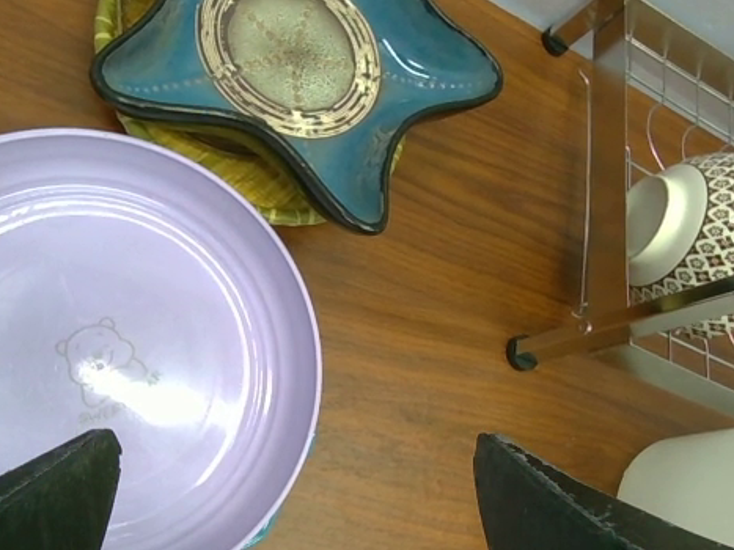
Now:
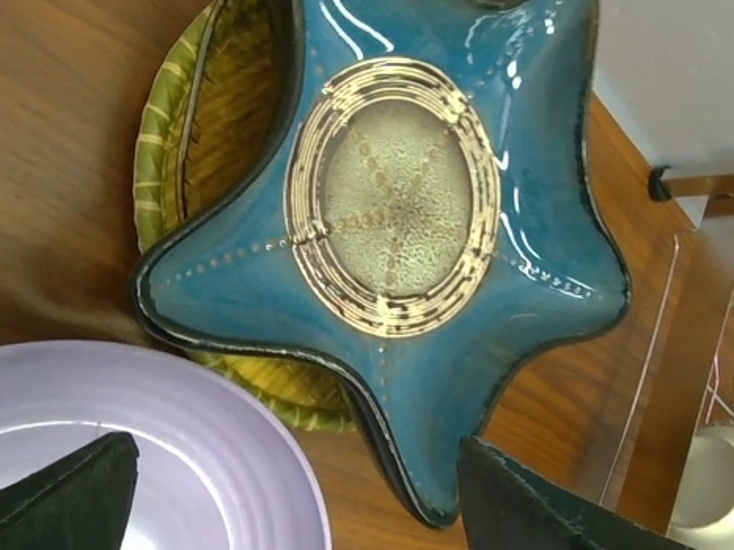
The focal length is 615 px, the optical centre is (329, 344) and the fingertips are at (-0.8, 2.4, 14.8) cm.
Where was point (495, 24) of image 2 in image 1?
out of view
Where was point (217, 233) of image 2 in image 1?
[153, 67]
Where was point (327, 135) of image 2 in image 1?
[220, 11]
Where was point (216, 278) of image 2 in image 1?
[160, 97]
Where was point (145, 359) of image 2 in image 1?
[122, 145]
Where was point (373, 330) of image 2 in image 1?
[295, 133]
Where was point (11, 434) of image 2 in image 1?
[43, 221]
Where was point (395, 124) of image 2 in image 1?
out of view
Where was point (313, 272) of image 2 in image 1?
[235, 97]
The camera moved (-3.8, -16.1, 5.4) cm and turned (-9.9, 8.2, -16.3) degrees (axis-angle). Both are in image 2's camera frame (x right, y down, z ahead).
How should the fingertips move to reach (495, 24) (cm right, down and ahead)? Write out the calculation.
Match in image 1: out of view, so can't triangulate
Depth ≈ 22.6 cm
Right of the camera ≈ 6.2 cm
Down from the camera ≈ -11.9 cm
From the fingertips = (right, down, depth) − fingertips = (6.2, -11.9, 22.6) − (-0.8, 2.4, 14.8) = (7.0, -14.3, 7.8) cm
Between the fingers? no
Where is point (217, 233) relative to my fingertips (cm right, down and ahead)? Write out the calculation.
Match in image 1: (153, 67)
Lens distortion: small
Corrected for the turn = (153, 67) rotated by (9.9, -8.2, 16.3) degrees = (146, -150)
Shift in y = -150 − 233 = -383 px
Pixels from centre = -150 − 344 = -494 px
Depth = (focal length × move down − pixels from centre × move ahead) / shift = (615 × (-16.1) − (-494) × 5.4) / (-383) = (-9901.5 − (-2667.6)) / (-383) = -7233.9 / (-383) = 18.9 cm
Right of the camera = (x − centre x) × depth / focal length = (217 − 329) × 18.9 / 615 = -3.4 cm
Down from the camera = (y − centre y) × depth / focal length = (233 − 344) × 18.9 / 615 = -3.4 cm
From the fingertips = (right, down, depth) − fingertips = (-3.4, -3.4, 18.9) − (-0.8, 2.4, 14.8) = (-2.6, -5.8, 4.1) cm
Between the fingers? no
